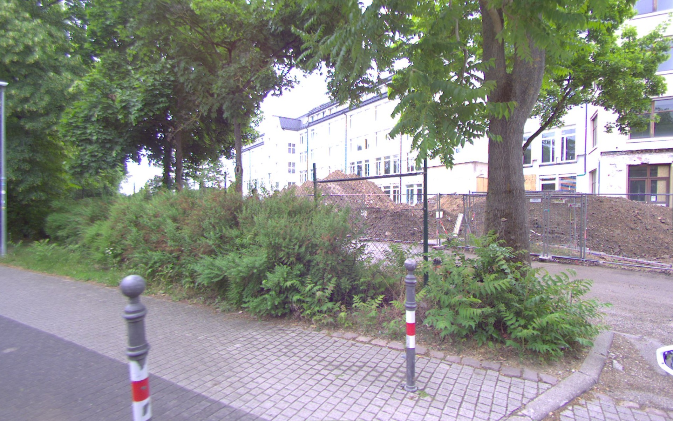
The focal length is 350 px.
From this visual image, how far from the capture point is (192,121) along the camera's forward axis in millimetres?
9389

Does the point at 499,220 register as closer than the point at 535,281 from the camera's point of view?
Yes

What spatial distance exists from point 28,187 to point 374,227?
42.8 feet

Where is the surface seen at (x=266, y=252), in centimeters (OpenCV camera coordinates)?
(-101, 53, 482)

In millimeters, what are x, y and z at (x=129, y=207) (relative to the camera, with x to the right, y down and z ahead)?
(-4104, -104, 6773)

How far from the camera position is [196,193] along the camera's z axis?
7068 millimetres

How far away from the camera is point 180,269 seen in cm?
589

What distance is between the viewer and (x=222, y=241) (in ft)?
19.0

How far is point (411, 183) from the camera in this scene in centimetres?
4641

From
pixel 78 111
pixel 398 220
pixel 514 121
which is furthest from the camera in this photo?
pixel 398 220

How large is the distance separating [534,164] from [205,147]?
3109cm

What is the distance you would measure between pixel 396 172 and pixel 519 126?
1.64 metres

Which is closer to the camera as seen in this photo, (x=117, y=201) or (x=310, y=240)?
(x=310, y=240)

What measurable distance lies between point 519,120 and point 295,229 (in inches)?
132

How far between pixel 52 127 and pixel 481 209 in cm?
1250

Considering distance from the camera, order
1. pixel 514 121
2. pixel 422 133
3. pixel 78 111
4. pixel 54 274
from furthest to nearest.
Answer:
pixel 78 111, pixel 54 274, pixel 514 121, pixel 422 133

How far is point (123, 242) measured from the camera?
242 inches

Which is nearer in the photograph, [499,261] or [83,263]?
[499,261]

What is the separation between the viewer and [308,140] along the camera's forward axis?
226 feet

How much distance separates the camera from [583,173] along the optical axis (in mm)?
28786

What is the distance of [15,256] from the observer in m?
8.94

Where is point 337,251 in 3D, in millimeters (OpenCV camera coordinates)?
(-20, 515, 4815)

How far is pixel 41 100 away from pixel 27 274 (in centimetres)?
586
